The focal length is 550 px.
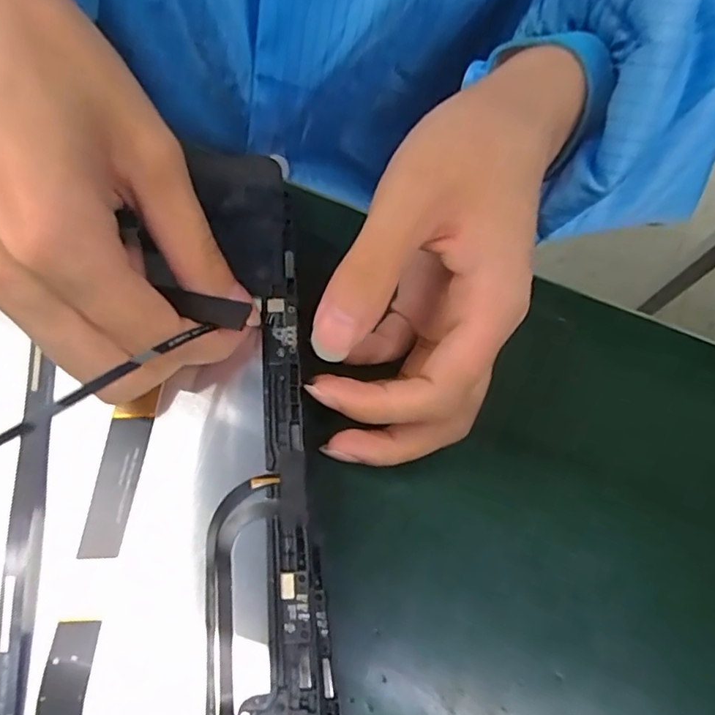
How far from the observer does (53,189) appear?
12.6 cm

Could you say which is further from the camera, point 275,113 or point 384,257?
point 275,113

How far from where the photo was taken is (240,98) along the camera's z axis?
10.70 inches

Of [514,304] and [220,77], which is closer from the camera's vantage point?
[514,304]

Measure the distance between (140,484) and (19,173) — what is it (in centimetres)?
9.2

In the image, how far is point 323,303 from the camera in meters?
0.18

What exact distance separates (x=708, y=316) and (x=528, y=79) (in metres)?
0.64

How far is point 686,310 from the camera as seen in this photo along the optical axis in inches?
29.45

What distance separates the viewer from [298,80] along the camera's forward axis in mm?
267

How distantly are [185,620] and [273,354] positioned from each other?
9.0 centimetres

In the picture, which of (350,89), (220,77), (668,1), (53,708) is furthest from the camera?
(350,89)

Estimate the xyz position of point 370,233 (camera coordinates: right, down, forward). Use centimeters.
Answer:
(0.2, -3.6, 18.0)

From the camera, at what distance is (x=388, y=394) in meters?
0.17

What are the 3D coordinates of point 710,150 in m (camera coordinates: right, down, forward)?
(0.150, -0.086, 0.272)

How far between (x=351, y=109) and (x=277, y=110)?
4.3cm

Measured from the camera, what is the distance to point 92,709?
137mm

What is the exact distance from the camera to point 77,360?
0.15 m

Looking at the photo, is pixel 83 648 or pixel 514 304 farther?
pixel 514 304

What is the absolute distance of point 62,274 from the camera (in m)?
0.13

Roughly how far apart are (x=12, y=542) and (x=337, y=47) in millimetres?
232

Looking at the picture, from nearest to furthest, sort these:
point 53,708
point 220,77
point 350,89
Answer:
point 53,708, point 220,77, point 350,89

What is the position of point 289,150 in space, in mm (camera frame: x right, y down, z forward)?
(-40, -108, 313)

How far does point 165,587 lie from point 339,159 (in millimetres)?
257
